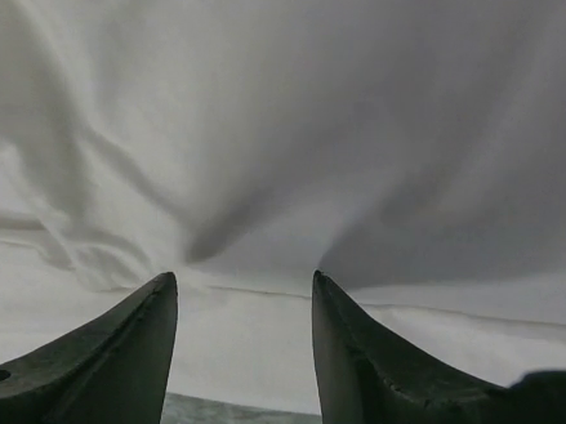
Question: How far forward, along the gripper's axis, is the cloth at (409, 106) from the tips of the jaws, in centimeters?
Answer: About 1.0 cm, forward only.

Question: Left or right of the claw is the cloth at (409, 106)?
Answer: From what I can see, right.

